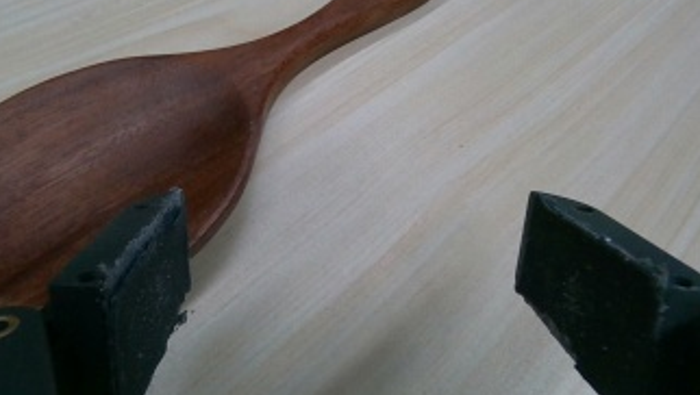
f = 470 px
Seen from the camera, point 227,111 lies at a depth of 14.3cm.
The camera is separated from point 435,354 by 13.0cm.
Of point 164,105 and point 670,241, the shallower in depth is point 164,105.
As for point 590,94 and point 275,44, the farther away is point 590,94.
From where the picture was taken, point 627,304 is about 7.5cm away.
